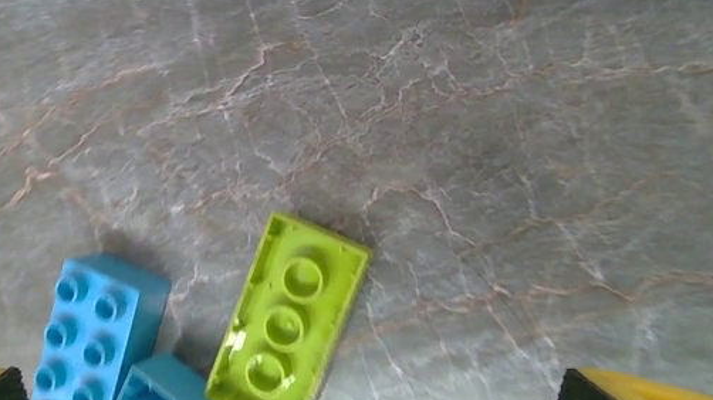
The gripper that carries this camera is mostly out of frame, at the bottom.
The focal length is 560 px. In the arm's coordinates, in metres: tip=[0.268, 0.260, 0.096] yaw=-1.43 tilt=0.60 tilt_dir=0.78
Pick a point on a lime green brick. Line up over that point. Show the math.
Lime green brick: pixel (306, 271)
Where the gripper would land: (390, 304)
Gap right in the picture ≈ -0.024 m
Gap up in the picture ≈ 0.009 m
Picture right, in the arm's axes = (cos(yaw), sin(yaw)) = (cos(-1.43), sin(-1.43)) = (0.140, -0.990)
Picture up, in the arm's axes = (-sin(yaw), cos(yaw)) = (0.990, 0.140)
Move = gap right × picture right + gap up × picture up = -0.024 × (0.140, -0.990) + 0.009 × (0.990, 0.140) = (0.006, 0.025) m
Goal = tip + move = (0.268, 0.260) + (0.006, 0.025) = (0.274, 0.285) m
Length of the move = √(0.006² + 0.025²) = 0.026 m
Lined up before the move (within 0.02 m)? 0.026 ≥ 0.02, so no
